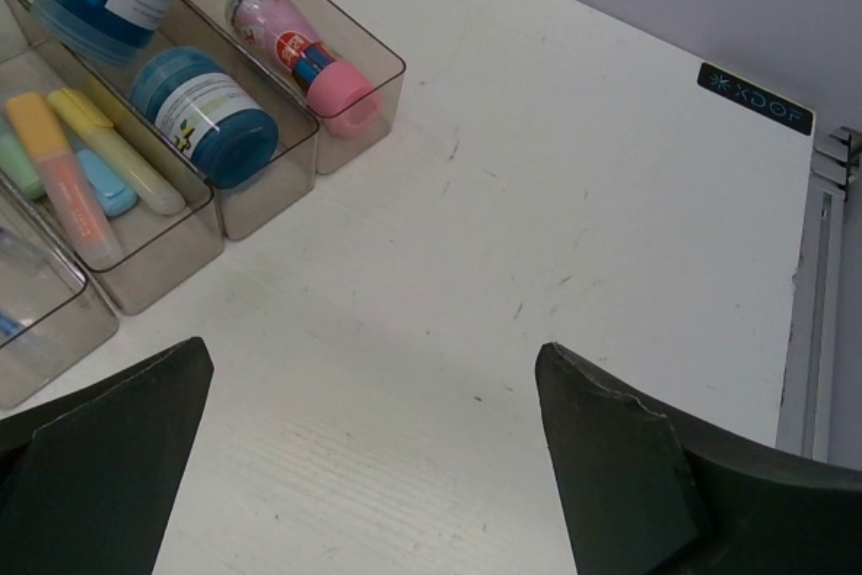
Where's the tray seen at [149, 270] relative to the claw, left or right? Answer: left
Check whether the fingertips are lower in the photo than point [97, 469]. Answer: no
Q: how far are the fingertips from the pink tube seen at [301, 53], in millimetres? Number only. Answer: 312
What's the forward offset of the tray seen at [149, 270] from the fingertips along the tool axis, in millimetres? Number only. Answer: 128
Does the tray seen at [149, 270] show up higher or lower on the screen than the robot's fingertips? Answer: higher
